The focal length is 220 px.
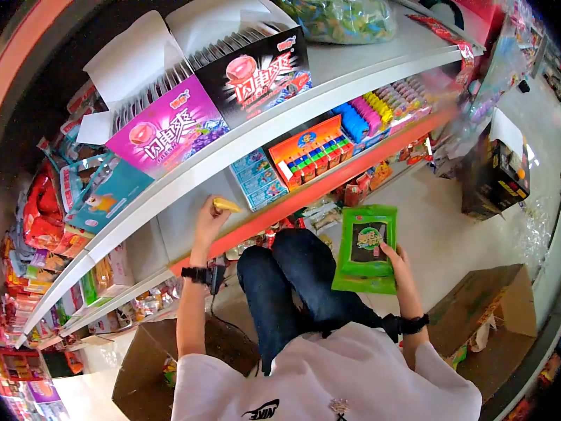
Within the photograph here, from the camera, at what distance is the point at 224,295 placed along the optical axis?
3.069 feet

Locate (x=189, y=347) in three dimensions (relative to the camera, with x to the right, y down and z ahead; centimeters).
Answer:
(-18.3, 28.0, 34.7)

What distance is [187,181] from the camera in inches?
12.01

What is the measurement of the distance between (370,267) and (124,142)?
0.477m

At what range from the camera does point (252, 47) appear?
0.188 meters

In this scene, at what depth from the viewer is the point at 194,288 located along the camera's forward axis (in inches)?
16.26

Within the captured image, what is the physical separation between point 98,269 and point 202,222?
0.506 meters

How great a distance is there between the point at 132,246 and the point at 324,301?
0.639m

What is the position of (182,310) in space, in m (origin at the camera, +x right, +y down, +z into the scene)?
(-0.199, 0.206, 0.377)

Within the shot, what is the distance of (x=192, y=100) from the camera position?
0.212 meters

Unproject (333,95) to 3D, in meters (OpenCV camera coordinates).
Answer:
(0.082, -0.176, 0.292)

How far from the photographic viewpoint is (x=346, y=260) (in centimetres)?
43.7

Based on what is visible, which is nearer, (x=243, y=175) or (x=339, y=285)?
(x=339, y=285)

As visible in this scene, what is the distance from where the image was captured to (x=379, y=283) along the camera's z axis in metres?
0.412

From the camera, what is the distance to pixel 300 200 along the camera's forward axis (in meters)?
0.595

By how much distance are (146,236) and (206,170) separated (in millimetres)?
478

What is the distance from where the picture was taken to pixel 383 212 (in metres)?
0.467

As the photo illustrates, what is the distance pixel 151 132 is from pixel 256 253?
452 millimetres

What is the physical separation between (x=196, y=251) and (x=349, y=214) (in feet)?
1.164
